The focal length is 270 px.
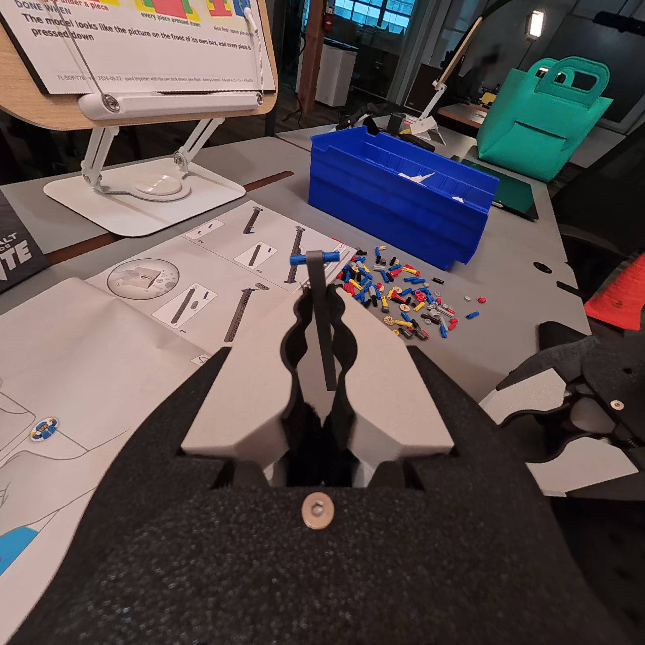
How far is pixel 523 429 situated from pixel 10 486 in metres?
0.387

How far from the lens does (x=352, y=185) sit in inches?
16.51

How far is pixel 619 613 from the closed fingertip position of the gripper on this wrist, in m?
0.261

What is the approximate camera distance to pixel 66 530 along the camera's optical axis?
0.469 ft

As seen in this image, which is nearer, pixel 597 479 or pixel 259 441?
pixel 259 441

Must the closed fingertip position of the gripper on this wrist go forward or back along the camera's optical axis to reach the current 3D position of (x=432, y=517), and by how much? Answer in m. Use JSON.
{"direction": "back", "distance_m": 0.104}

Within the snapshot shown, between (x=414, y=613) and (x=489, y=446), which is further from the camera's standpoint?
(x=489, y=446)

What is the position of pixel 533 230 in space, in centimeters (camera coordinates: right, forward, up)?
(51.2, 65.5, 22.3)

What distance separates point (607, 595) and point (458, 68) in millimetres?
4410

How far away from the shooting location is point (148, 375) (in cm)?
19.8

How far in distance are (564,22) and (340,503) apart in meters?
7.379

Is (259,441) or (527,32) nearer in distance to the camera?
(259,441)

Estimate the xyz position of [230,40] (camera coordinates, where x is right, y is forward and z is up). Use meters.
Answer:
(-0.109, 0.319, 0.332)

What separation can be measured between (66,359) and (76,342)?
0.052 feet

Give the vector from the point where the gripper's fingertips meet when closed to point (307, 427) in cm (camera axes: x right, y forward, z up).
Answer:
(-1.2, 6.6, -9.9)

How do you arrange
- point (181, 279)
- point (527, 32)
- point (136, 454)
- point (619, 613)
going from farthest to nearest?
1. point (527, 32)
2. point (181, 279)
3. point (619, 613)
4. point (136, 454)

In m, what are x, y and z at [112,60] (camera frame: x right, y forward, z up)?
(-0.181, 0.233, 0.225)

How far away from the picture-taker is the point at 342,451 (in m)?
0.210

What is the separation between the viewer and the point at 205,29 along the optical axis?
0.294 m

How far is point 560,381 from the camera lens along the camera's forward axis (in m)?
0.192

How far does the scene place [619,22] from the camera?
3.986m

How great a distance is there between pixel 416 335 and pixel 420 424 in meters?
0.260

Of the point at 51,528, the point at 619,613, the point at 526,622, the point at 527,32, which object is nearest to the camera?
the point at 526,622

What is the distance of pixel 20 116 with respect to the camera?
7.87 inches

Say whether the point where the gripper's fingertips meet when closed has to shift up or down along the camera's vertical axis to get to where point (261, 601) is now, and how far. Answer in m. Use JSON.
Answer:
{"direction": "down", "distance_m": 0.055}

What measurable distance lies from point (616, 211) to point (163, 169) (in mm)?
1325

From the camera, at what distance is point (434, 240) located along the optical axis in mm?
406
